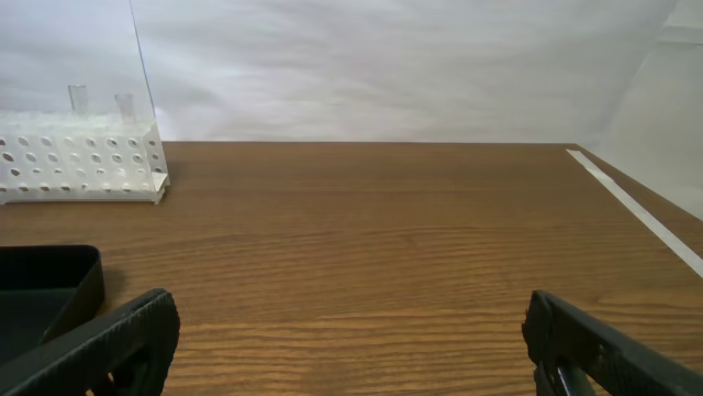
(1) Tell me how much farther the gripper must advance to line up with the tray at (55, 255).
Solution: About 0.140 meters along the axis.
(2) Tell me how much farther the gripper must advance to line up with the rack at (80, 163).
Solution: About 0.270 meters along the axis.
(3) left or right of the gripper, the rack at (80, 163)?
Solution: Hmm, left.
